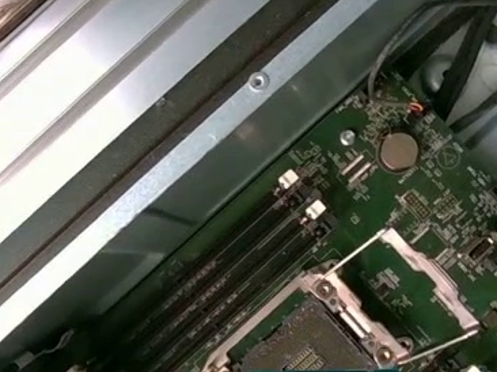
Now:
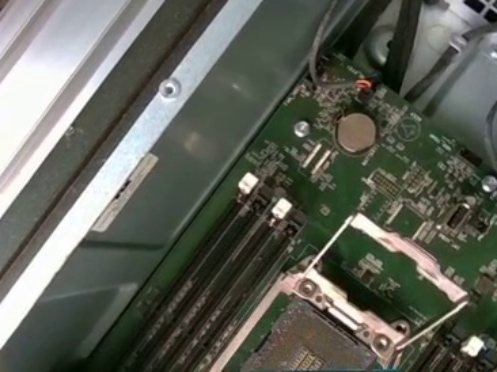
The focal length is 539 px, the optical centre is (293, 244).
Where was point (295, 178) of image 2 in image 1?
[332, 183]
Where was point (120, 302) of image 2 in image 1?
[144, 267]
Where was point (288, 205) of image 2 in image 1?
[322, 208]
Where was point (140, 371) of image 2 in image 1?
[150, 337]
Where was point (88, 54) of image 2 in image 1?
[157, 28]
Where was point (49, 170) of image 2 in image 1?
[134, 134]
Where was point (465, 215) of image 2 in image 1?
[487, 249]
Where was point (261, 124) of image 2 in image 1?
[310, 125]
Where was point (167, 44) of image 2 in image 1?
[265, 40]
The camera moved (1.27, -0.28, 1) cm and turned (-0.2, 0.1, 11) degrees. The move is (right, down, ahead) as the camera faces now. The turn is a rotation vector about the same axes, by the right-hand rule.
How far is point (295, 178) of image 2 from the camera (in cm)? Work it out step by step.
Same point in image 1: (332, 183)
Lens distortion: small
Without the rotation = (332, 183) rotated by (0.2, -0.1, -11) degrees = (319, 175)
Disparity in x = 319 − 295 = 24 px
Pixels from centre = 319 − 293 = 26 px
Depth = (focal length × move right − pixels from centre × move ahead) ÷ disparity = (539 × 1.27 − 26 × 1) ÷ 24 = (684.53 − 26) ÷ 24 = 658.53 ÷ 24 = 27.4 cm
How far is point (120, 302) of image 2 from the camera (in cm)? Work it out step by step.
Same point in image 1: (144, 267)
Lens distortion: small
Without the rotation = (144, 267) rotated by (0.2, -0.1, -11) degrees = (150, 293)
Disparity in x = 150 − 120 = 30 px
Pixels from centre = 150 − 293 = -143 px
Depth = (focal length × move right − pixels from centre × move ahead) ÷ disparity = (539 × 1.27 − (-143) × 1) ÷ 30 = (684.53 − (-143)) ÷ 30 = 827.53 ÷ 30 = 27.6 cm
